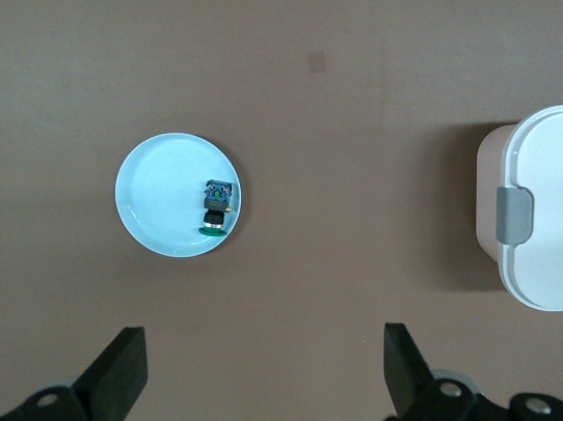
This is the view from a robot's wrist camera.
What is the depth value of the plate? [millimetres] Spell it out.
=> five hundred ninety-five millimetres
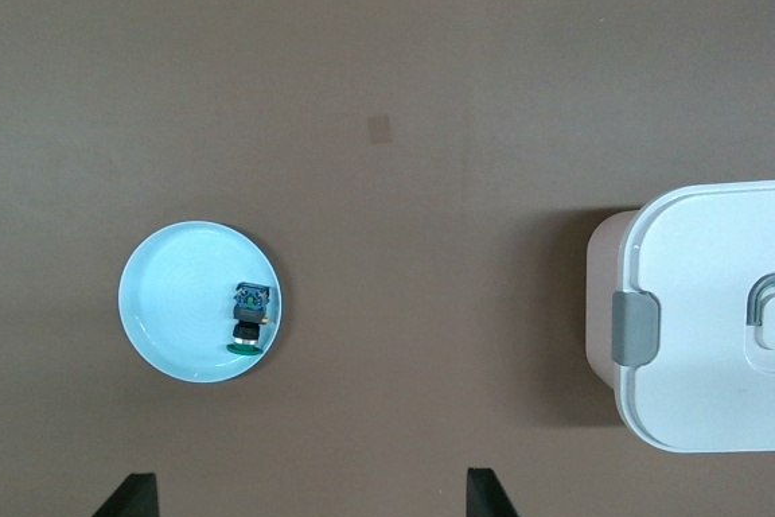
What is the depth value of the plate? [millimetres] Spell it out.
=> five hundred ninety-six millimetres
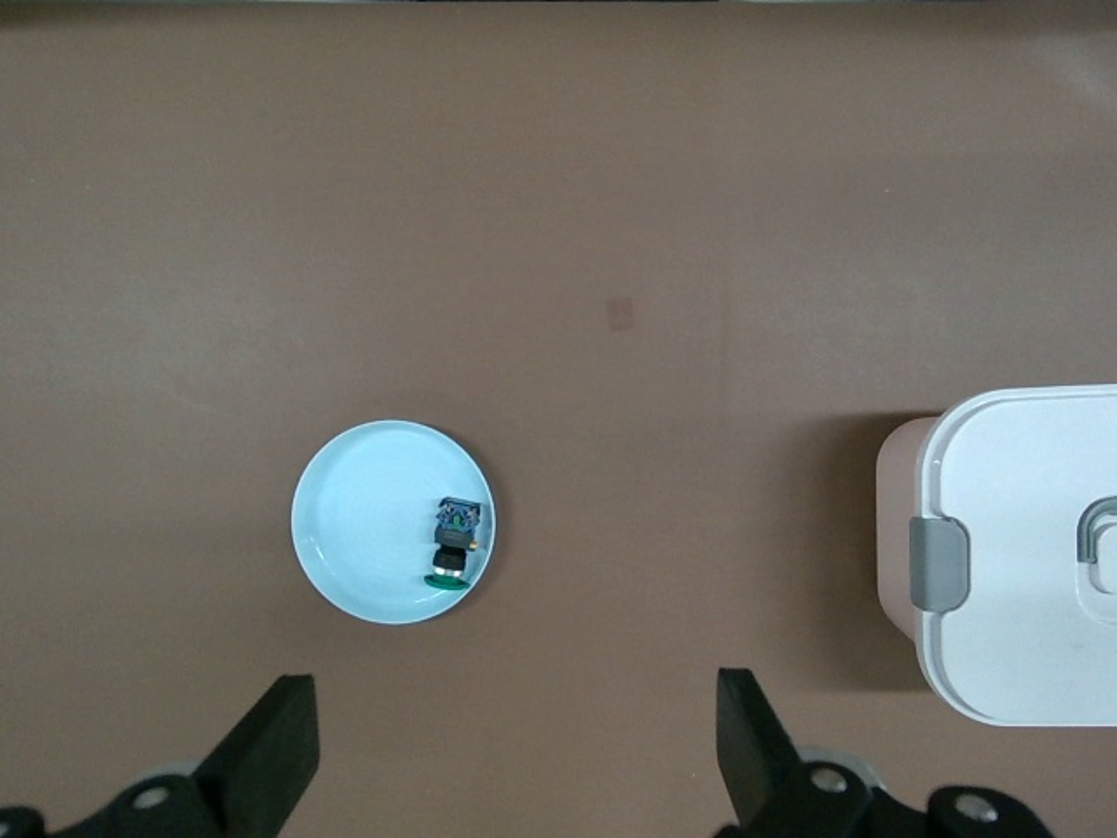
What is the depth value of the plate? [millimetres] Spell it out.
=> six hundred twenty-one millimetres
